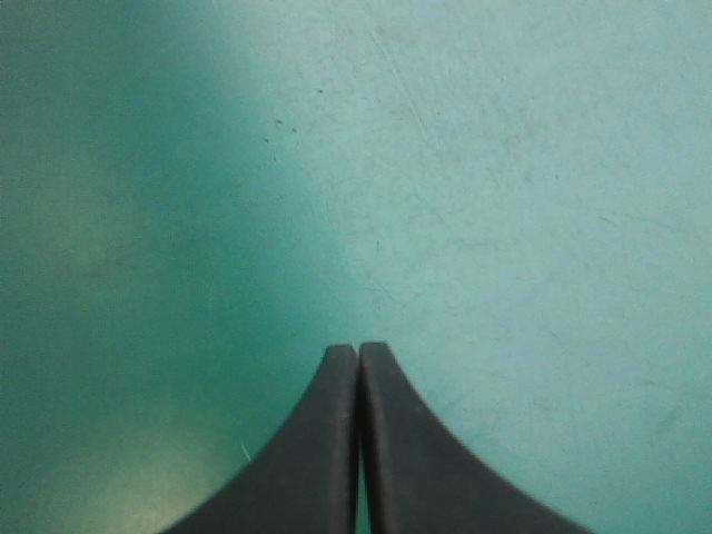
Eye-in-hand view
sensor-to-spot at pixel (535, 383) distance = 247 mm
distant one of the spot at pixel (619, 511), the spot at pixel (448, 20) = the spot at pixel (448, 20)
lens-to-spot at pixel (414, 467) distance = 72 mm
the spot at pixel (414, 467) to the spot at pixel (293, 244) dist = 211 mm
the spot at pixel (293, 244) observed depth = 277 mm
